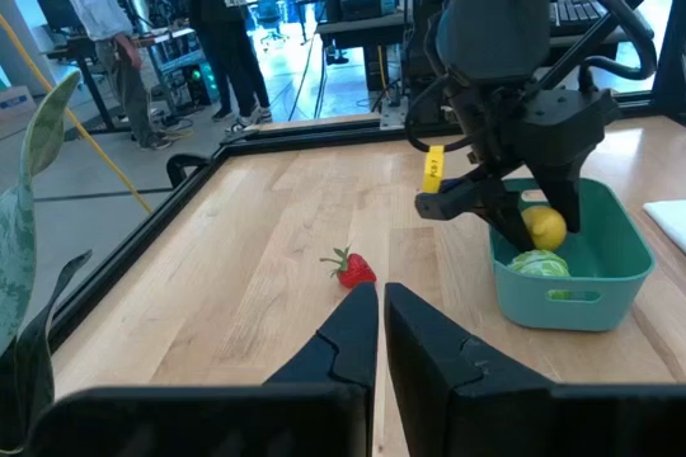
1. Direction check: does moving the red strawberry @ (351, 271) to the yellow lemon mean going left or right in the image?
Right.
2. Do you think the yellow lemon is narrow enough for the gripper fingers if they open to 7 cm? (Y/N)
Y.
